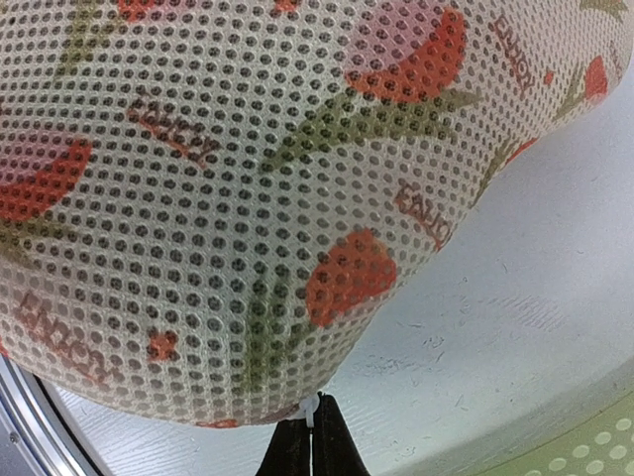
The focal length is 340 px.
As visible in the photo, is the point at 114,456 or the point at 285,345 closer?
the point at 285,345

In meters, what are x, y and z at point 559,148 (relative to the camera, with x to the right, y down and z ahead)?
(0.123, -0.045, 0.133)

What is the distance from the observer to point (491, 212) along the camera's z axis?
141 millimetres

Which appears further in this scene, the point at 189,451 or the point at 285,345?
the point at 189,451

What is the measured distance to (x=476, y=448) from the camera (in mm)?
145

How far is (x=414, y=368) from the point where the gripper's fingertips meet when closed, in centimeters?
7.5

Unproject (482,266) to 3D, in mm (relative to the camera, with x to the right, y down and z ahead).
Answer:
(79, 12, 143)

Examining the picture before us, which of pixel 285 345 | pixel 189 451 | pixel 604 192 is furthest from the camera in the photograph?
pixel 189 451

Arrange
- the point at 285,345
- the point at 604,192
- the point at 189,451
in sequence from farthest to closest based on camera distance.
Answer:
the point at 189,451
the point at 604,192
the point at 285,345

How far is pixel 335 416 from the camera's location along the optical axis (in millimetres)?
79

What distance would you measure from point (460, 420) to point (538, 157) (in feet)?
0.451

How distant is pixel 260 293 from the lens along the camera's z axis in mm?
66

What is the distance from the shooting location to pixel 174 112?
71 millimetres

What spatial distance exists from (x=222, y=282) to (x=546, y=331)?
158 millimetres

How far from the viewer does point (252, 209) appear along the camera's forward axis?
70 millimetres

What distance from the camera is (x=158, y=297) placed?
0.061 m

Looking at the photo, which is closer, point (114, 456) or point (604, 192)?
point (604, 192)

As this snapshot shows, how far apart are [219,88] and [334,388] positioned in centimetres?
14.1

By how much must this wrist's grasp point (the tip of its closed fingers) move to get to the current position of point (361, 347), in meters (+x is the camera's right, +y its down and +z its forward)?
(0.023, 0.000, 0.059)

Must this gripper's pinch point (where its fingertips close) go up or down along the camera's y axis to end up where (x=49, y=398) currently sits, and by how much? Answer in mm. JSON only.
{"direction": "down", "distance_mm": 73}

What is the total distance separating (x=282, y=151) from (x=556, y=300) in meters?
0.152

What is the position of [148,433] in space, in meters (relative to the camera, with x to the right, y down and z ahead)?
(-0.103, 0.124, 0.176)

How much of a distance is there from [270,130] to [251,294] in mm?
35

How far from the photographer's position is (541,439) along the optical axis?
5.46 inches

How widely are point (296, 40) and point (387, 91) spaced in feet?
0.079

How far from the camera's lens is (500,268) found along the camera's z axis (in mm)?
141

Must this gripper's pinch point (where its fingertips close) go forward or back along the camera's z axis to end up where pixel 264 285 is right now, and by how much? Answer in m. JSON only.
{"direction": "back", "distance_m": 0.028}
